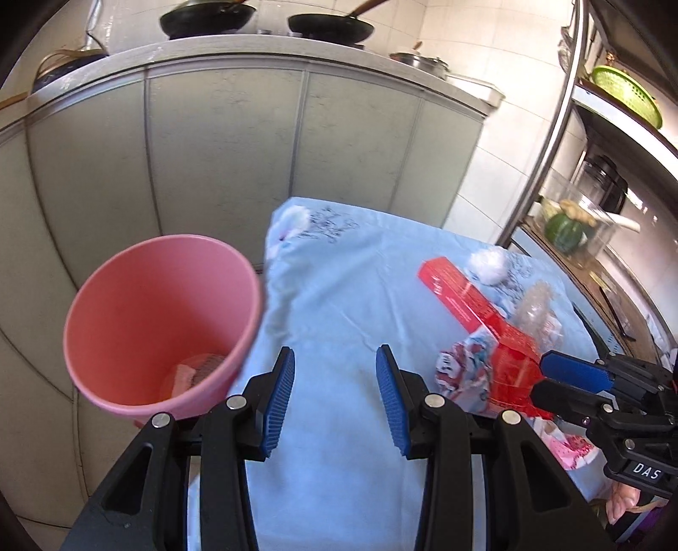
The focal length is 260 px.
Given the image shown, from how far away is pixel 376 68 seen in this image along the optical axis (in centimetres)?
52.5

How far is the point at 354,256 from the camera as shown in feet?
1.050

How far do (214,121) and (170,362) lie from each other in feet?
1.775

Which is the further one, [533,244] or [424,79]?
[424,79]

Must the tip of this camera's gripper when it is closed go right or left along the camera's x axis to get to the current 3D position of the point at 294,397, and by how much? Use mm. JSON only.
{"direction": "left", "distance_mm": 32}

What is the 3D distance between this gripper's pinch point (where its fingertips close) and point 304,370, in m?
0.084

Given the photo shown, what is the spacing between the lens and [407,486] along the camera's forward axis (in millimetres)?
145

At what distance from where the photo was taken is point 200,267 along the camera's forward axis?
29.7 centimetres

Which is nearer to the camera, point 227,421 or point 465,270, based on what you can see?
point 227,421

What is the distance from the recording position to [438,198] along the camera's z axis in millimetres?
1039

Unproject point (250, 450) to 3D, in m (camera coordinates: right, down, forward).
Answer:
(-0.026, 0.048, 0.064)

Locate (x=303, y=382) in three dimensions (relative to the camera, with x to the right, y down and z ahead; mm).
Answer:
(-26, 75, 196)

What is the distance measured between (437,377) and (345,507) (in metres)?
0.123

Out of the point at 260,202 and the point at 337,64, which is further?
the point at 260,202

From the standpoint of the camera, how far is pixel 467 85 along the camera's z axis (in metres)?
0.712

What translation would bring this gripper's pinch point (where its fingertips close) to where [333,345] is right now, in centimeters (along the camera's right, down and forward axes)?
(-0.3, 1.6, 9.7)

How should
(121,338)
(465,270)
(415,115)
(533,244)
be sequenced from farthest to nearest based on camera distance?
(415,115), (533,244), (465,270), (121,338)

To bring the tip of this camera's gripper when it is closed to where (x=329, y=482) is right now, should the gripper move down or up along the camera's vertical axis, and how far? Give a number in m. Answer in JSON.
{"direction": "down", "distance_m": 0.098}

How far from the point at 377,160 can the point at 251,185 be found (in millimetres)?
411

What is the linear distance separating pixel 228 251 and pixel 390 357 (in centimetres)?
23.0

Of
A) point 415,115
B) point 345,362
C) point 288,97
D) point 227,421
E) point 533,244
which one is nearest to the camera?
point 227,421

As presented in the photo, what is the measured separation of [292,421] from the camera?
0.171 metres

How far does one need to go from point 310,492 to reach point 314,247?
0.252 m

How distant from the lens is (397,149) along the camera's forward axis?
77.6cm

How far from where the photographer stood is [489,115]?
76.8 centimetres

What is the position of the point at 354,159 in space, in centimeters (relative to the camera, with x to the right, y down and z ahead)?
(5.4, -40.0, 74.5)

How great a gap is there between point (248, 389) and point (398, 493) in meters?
0.144
